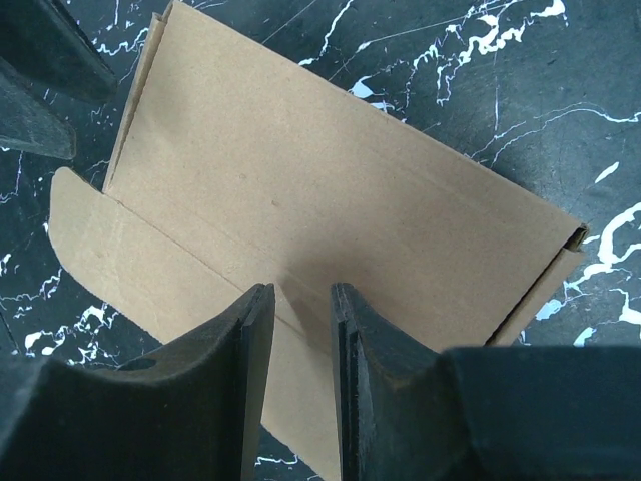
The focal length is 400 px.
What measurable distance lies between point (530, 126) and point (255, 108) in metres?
0.112

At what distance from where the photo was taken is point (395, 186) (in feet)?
0.448

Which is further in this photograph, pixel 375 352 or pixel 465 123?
pixel 465 123

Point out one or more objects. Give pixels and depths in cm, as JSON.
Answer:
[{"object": "box", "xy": [331, 190], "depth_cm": 14.5}]

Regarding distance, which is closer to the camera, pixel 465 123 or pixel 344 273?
pixel 344 273

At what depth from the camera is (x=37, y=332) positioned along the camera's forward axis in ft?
1.013

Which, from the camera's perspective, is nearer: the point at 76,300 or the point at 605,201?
the point at 605,201

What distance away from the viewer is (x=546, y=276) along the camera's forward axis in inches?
4.80

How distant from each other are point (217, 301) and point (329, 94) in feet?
0.310

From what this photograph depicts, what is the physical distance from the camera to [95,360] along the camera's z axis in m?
0.288

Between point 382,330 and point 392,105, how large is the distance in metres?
0.126

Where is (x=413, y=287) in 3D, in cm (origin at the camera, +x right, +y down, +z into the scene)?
(3.2, 1.5, 13.9)

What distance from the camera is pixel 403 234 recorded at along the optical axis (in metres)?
0.138

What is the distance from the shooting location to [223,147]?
0.518 ft

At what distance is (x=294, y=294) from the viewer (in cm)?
15.5

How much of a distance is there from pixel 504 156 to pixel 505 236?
0.188 feet

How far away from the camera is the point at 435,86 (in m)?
0.172

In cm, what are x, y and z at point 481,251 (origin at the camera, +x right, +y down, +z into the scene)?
(5.2, 0.2, 12.9)
